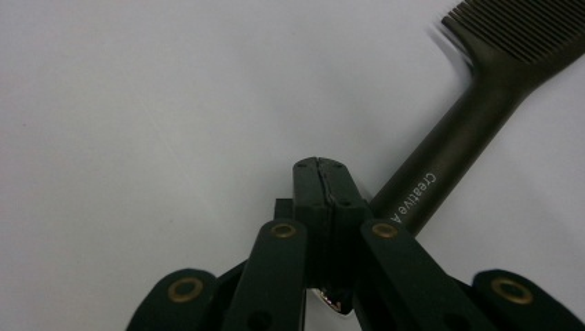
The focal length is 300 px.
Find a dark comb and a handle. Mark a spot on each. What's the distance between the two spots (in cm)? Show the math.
Dark comb: pixel (520, 37), depth ≈ 11.6 cm
Handle: pixel (407, 202), depth ≈ 10.2 cm
Offset across the image ≈ 8.0 cm
Depth offset = 11.6 − 10.2 = 1.4 cm
Straight-line distance = √(offset across the image² + depth offset²) = √(8.0² + 1.4²) = 8.1 cm
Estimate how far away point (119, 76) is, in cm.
11.9
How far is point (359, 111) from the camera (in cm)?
12.2
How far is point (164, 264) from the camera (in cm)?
10.9
